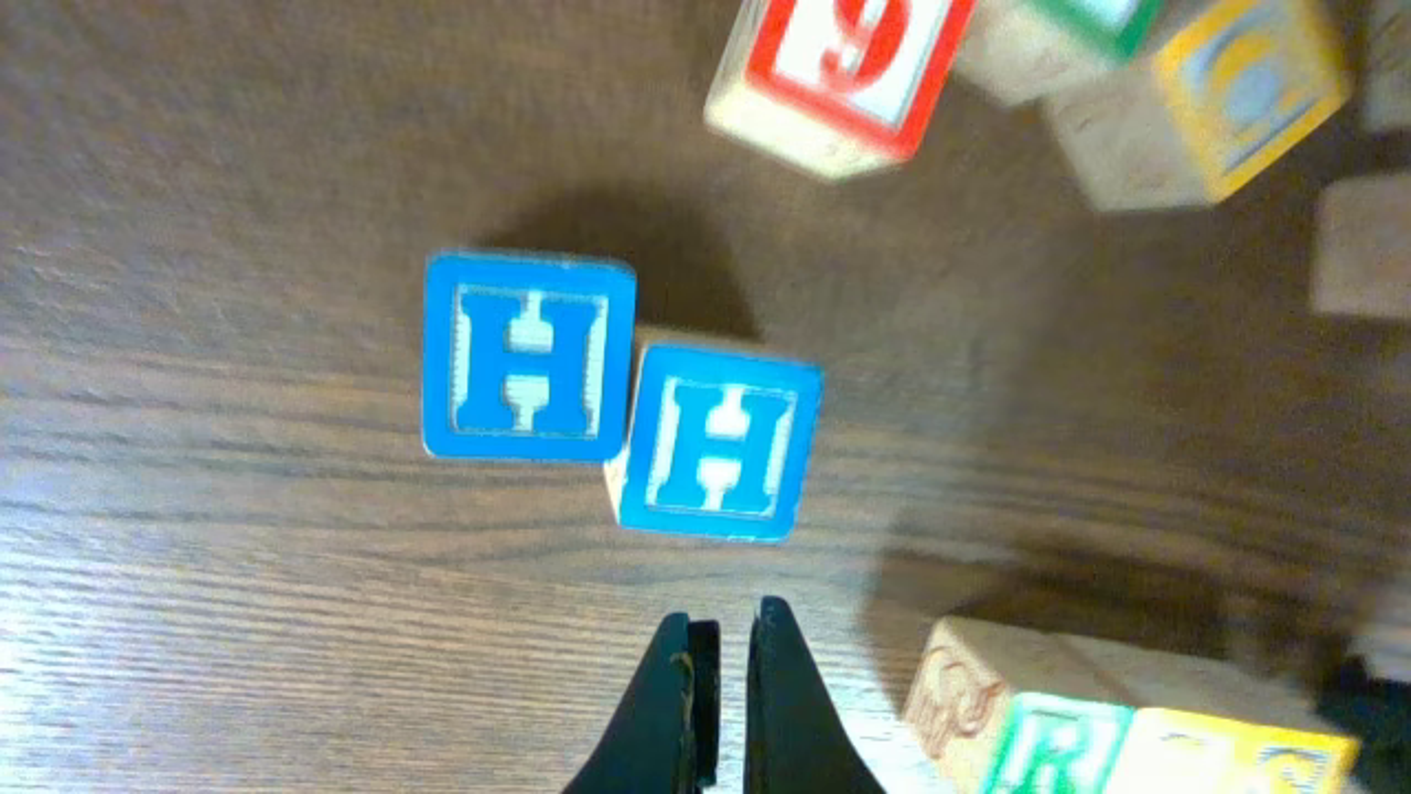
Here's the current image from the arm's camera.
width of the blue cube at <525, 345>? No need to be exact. Roughly 3 cm.
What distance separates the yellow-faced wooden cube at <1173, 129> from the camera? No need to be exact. Estimated at 13 cm.
